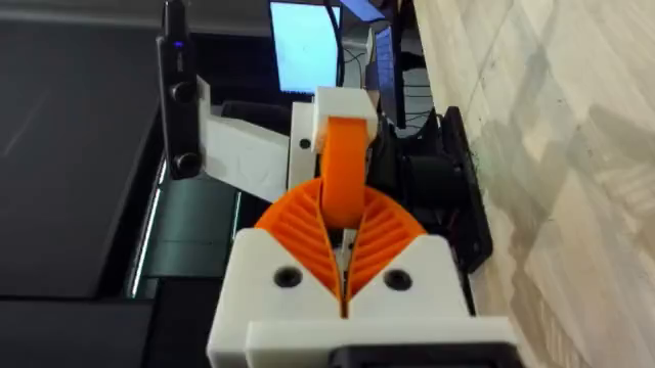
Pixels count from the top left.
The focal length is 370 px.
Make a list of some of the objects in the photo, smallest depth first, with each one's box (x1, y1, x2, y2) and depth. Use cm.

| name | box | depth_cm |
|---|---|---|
| computer monitor | [375, 25, 405, 129] | 94.9 |
| computer monitor | [269, 1, 338, 94] | 201.9 |

